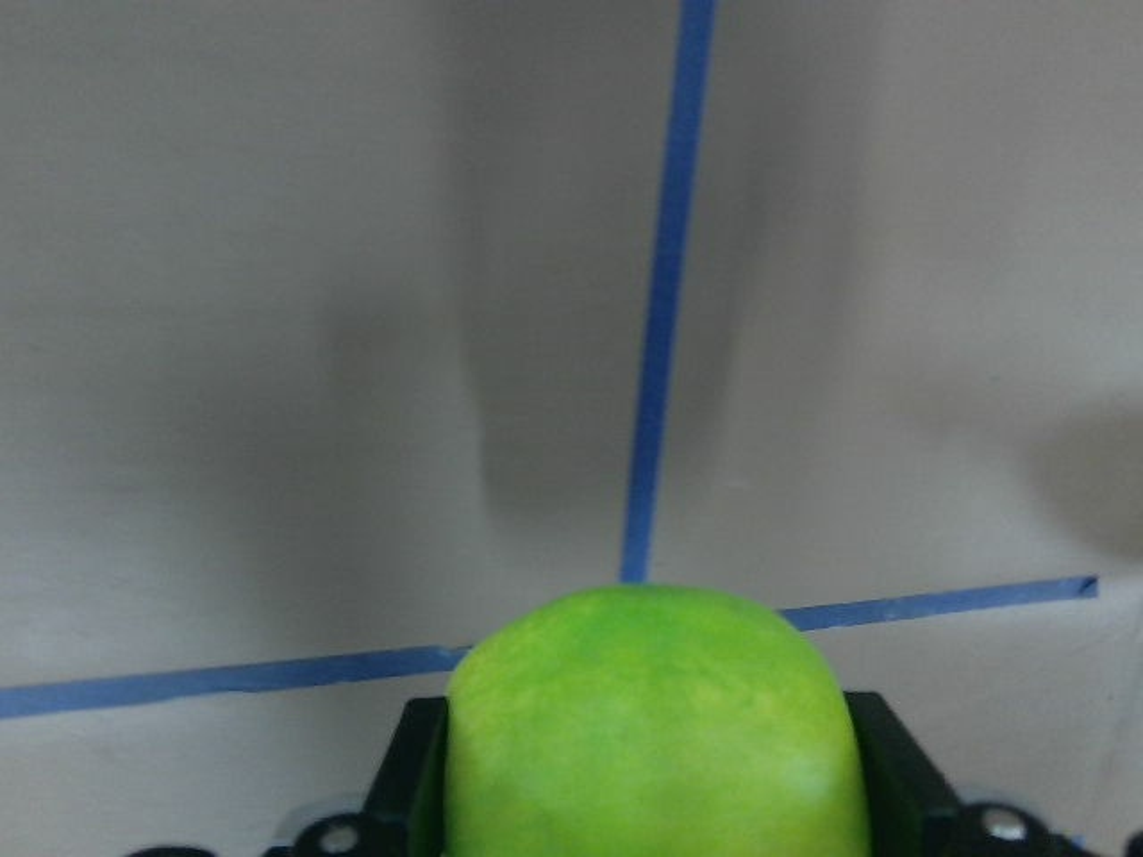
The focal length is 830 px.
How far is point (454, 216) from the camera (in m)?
0.223
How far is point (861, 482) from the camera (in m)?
0.290
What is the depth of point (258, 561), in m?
0.238
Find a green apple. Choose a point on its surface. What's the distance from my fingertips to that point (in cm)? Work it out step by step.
Where the fingertips would meet: at (640, 728), depth ~ 16.0 cm
Green apple: at (636, 722), depth ~ 12.9 cm
Forward = object depth - fingertip depth = 12.9 - 16.0 = -3.1 cm
Right of the fingertips ~ -0.3 cm
Down from the fingertips ~ -1.2 cm
Straight-line distance = sqrt(forward**2 + right**2 + down**2) = sqrt((-3.1)**2 + (-0.3)**2 + (-1.2)**2) = 3.3 cm
